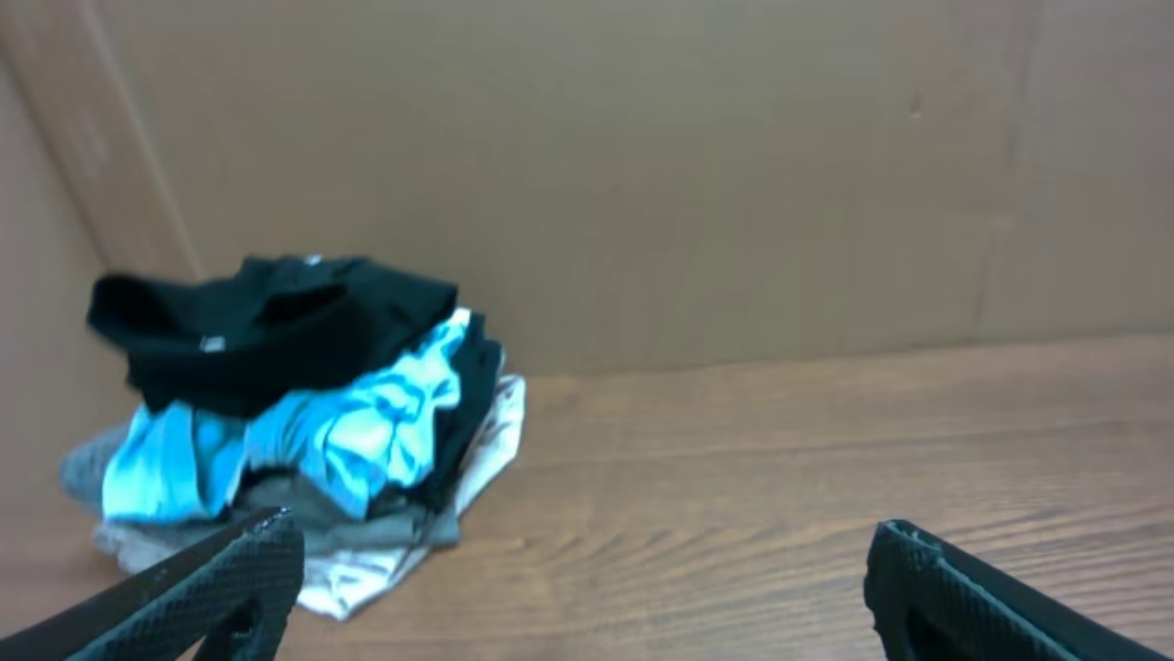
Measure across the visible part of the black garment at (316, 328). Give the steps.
Physical span: about 22.0 cm
Edges: (128, 353), (451, 311)
Apparent span = sqrt((451 - 128)^2 + (353 - 311)^2) = 326 px
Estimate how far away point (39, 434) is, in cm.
55.6
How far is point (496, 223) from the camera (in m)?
0.585
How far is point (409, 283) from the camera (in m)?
0.466
